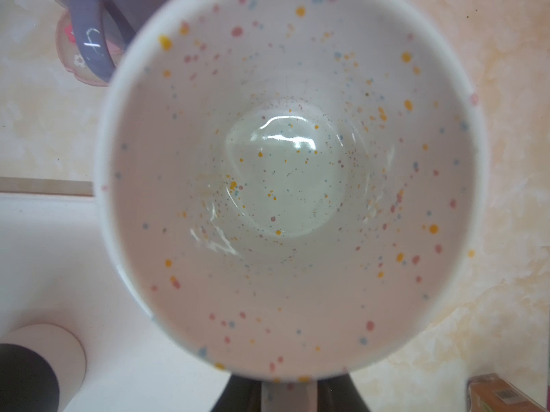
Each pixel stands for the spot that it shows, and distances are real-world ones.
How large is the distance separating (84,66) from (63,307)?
0.184 meters

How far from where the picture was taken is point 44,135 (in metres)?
0.195

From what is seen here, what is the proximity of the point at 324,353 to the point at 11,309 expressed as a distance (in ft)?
0.849

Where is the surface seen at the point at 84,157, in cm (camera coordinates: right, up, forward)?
(-15.7, 3.7, 19.8)

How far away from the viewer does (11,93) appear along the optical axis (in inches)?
7.55

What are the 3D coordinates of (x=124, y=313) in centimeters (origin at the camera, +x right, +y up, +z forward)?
(-12.5, -8.4, 20.2)

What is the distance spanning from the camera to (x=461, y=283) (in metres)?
0.233

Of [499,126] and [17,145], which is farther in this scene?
[499,126]

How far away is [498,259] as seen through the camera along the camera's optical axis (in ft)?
0.776

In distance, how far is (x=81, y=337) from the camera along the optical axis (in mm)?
199

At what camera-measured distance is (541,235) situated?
24.1 cm

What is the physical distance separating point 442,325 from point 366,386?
3.82 inches

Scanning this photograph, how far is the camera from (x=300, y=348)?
66 millimetres

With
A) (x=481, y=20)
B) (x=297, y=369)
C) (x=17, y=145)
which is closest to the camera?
(x=297, y=369)

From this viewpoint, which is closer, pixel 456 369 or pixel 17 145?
pixel 17 145

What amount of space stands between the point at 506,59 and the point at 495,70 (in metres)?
0.018

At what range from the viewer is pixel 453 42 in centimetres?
22.5
